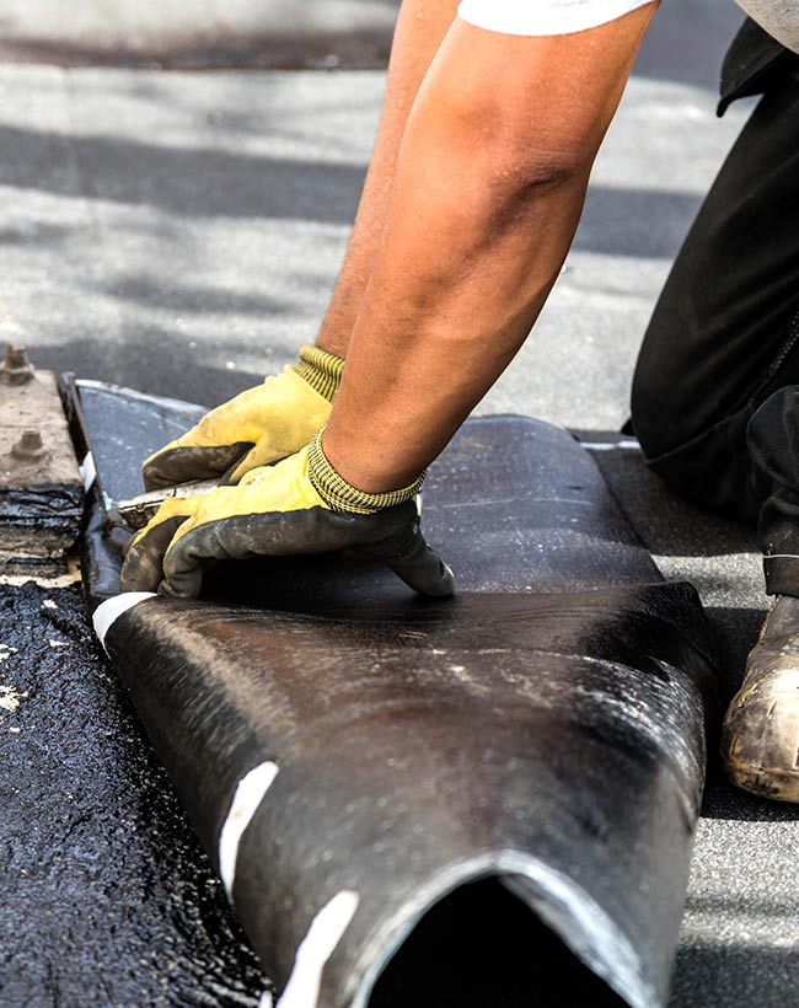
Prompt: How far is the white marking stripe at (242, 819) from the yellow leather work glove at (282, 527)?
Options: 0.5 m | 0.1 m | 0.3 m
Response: 0.3 m

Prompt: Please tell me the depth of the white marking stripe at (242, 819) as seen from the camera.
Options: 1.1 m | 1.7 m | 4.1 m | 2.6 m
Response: 1.1 m

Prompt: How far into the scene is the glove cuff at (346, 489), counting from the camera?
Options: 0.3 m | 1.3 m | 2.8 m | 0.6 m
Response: 1.3 m

